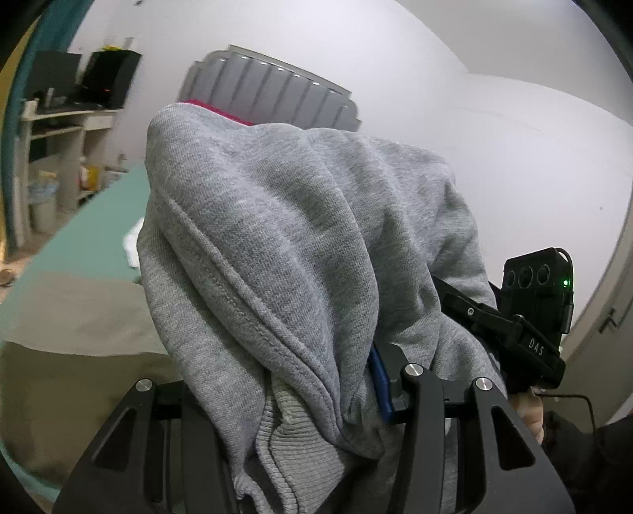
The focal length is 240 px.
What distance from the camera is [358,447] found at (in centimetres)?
7.7

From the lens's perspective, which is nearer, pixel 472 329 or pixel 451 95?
pixel 472 329

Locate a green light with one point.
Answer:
[565, 282]

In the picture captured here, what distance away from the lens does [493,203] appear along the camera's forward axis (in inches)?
61.41

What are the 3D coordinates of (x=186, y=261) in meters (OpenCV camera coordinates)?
(-0.038, 0.000, 0.069)

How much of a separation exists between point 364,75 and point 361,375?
2.11m

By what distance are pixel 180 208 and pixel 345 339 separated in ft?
0.23

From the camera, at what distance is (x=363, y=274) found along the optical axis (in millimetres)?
85

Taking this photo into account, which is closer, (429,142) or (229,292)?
(229,292)

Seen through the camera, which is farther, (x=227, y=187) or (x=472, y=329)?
(x=472, y=329)

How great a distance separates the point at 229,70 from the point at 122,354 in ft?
5.79

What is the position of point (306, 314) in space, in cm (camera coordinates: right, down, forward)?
(-0.2, 1.7, 7.4)

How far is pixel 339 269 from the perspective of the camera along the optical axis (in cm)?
8.4

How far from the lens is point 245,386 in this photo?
0.07 meters

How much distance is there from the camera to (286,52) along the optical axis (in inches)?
49.88

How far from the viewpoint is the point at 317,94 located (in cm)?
148.9

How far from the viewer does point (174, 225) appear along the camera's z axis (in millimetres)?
68
